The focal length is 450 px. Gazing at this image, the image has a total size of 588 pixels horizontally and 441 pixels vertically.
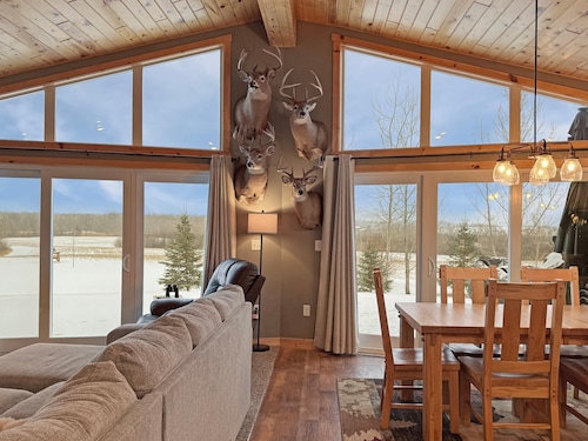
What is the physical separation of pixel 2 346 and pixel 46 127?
7.93ft

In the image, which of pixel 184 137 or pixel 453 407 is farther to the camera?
pixel 184 137

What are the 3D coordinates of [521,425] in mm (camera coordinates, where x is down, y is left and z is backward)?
(1186, -1318, -2574)

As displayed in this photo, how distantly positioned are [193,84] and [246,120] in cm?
91

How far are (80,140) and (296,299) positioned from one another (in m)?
2.98

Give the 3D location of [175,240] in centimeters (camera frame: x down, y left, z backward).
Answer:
(23, 135, -518)

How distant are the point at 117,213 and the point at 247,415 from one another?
296 centimetres

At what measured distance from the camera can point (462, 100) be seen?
4.92 meters

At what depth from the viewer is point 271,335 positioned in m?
5.16

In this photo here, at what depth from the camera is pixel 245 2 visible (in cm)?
483

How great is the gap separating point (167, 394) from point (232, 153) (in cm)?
403

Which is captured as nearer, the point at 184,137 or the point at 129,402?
the point at 129,402

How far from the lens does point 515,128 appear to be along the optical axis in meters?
4.74

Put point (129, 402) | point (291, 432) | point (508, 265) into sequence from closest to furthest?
point (129, 402)
point (291, 432)
point (508, 265)

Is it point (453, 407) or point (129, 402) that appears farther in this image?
point (453, 407)

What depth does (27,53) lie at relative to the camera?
467 cm

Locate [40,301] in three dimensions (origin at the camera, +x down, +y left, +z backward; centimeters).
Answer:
(89, 276, -490)

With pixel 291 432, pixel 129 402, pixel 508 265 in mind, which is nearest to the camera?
pixel 129 402

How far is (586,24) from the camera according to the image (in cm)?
369

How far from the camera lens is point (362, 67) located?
5216mm

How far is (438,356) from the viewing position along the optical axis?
278 centimetres

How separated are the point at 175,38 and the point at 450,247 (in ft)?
12.6

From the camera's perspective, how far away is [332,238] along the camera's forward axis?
4.93 m
